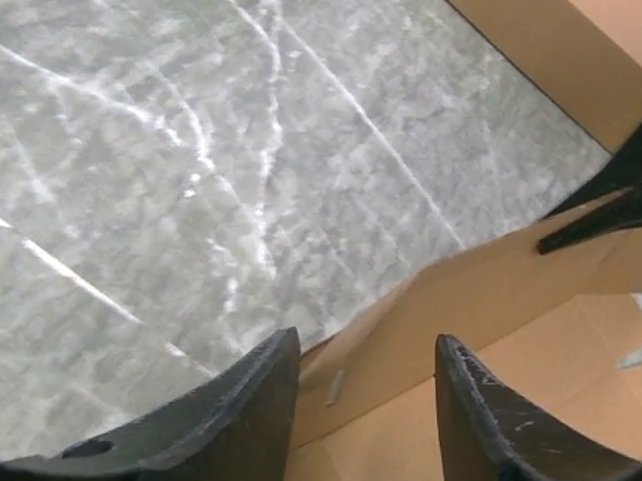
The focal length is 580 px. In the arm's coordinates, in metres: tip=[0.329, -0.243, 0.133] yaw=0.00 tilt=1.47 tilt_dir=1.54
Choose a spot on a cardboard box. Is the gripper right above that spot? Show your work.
Cardboard box: at (584, 6)
Spot straight below the gripper: (284, 467)
Gap right in the picture ~ 0.162 m
Gap up in the picture ~ 0.316 m
Picture right, in the arm's axes = (cos(yaw), sin(yaw)) = (cos(0.00), sin(0.00)) = (1.000, 0.000)
Picture up, in the arm's axes = (-sin(yaw), cos(yaw)) = (0.000, 1.000)
Move = gap right * picture right + gap up * picture up = 0.162 * (1.000, 0.000) + 0.316 * (0.000, 1.000) = (0.162, 0.316) m
Goal = tip + move = (0.329, -0.243) + (0.162, 0.316) = (0.491, 0.073) m
Length of the move = sqrt(0.162**2 + 0.316**2) = 0.355 m
Lined up (within 0.02 m)? 0.355 >= 0.02, so no
